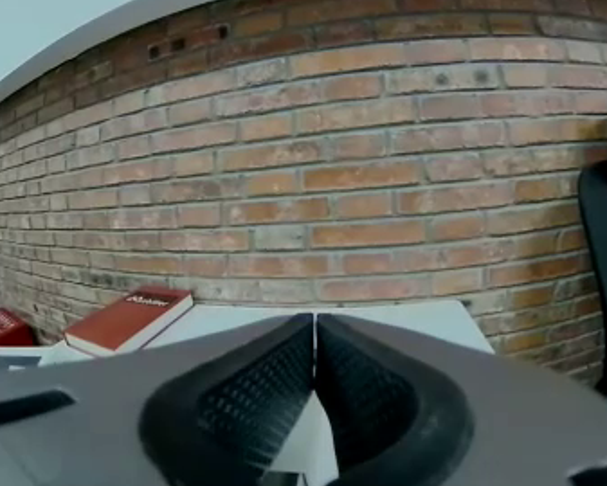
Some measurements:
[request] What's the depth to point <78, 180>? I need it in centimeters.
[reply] 65.0
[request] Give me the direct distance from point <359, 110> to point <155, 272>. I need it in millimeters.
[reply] 607
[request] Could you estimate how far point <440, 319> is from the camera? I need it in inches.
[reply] 18.6
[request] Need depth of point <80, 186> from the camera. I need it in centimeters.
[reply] 65.3
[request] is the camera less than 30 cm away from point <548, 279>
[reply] No
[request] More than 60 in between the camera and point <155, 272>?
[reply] No
